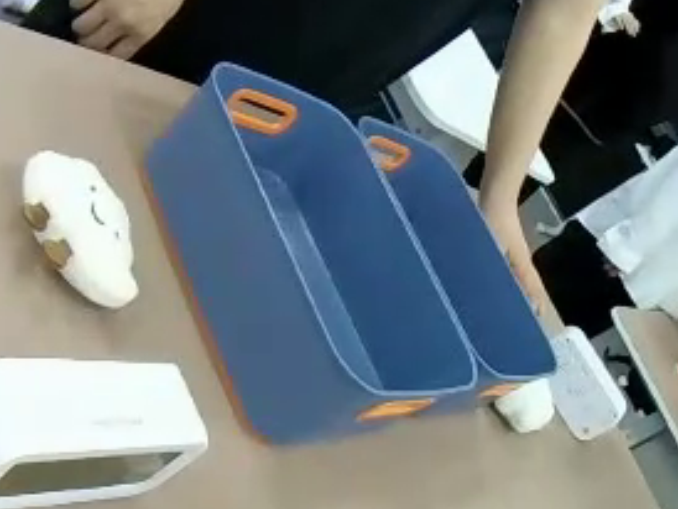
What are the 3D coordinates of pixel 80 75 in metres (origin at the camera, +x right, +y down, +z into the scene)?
(-0.203, -0.141, 0.675)

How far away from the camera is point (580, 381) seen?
1.056 meters

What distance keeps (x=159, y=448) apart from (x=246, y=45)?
543mm

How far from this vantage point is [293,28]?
0.872 m

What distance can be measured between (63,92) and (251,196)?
179 millimetres

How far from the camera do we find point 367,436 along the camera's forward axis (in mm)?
704

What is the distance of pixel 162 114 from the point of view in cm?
73.8

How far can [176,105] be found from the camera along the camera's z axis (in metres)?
0.764

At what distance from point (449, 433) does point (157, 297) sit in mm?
336

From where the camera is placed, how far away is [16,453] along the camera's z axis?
0.365 meters

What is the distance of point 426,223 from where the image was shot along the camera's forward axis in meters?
0.971

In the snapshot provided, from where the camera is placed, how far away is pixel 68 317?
1.739 ft

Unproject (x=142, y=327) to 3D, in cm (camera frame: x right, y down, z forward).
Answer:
(-12.9, 4.5, 57.8)

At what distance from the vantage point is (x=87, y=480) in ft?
1.454

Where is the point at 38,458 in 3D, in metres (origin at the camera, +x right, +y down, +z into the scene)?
(-0.134, 0.085, 0.373)

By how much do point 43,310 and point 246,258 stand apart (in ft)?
0.472
